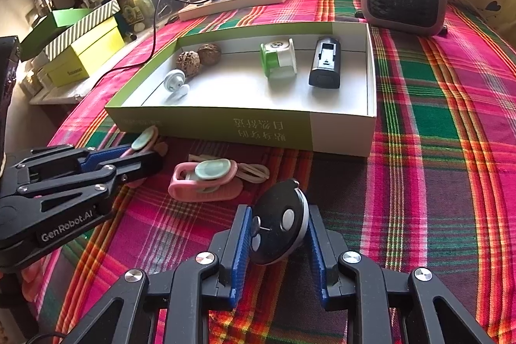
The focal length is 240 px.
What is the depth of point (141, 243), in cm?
13.6
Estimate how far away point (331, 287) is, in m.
0.066
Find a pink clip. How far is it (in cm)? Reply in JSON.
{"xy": [184, 190], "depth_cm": 13.8}
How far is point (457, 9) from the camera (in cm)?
33.0
